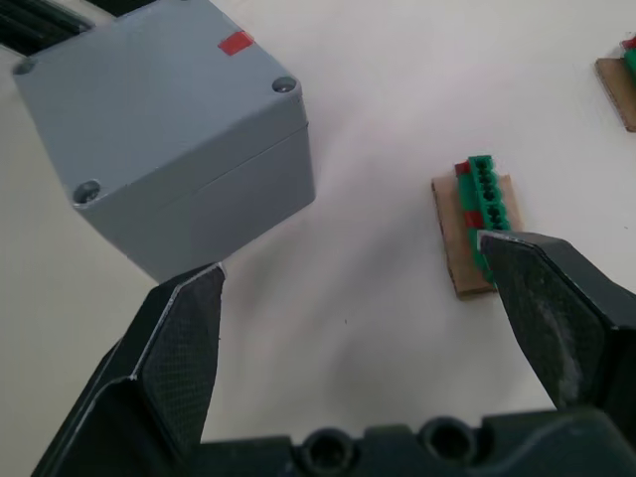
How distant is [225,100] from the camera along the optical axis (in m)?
0.112

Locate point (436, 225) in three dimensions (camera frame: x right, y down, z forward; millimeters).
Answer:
(46, -4, 151)

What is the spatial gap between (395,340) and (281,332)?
0.038 m

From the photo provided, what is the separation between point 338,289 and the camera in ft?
0.455

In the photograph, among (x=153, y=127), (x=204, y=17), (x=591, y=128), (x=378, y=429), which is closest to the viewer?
(x=378, y=429)

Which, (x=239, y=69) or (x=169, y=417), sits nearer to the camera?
(x=169, y=417)

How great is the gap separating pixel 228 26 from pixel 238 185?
0.183 ft

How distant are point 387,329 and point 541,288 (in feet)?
0.206

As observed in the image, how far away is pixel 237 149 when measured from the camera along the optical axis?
113 millimetres

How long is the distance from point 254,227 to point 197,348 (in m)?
0.071

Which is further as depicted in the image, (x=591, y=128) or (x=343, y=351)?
(x=591, y=128)

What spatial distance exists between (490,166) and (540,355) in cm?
7.9

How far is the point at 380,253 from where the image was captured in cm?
14.5

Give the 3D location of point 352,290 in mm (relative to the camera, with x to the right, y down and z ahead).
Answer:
(12, 19, 138)

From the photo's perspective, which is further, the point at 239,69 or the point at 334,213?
the point at 334,213

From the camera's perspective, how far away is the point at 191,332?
78 mm

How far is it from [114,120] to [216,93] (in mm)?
30

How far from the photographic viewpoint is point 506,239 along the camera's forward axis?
0.294 ft

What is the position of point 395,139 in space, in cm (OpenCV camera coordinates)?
(3.4, -4.3, 17.2)

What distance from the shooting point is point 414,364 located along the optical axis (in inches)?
4.90

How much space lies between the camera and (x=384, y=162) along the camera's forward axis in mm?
167

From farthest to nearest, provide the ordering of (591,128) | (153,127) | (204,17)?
(591,128) > (204,17) > (153,127)

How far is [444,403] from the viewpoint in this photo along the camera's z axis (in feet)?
0.384
